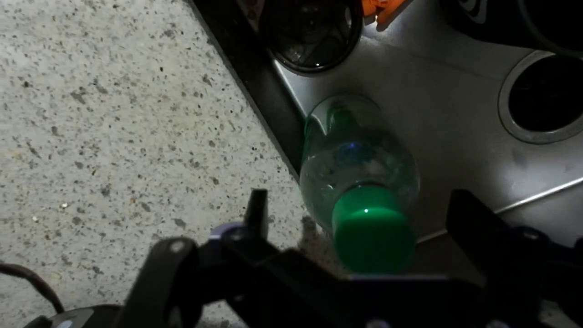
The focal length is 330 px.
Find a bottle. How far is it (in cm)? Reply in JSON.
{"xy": [359, 176], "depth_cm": 19.8}
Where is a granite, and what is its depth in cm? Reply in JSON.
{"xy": [140, 154], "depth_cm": 27.2}
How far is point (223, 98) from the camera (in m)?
0.25
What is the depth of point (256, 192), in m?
0.15
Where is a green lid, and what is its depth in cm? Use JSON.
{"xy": [373, 233], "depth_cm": 16.6}
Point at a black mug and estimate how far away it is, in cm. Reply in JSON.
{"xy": [537, 24], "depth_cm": 19.9}
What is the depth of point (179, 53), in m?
0.24
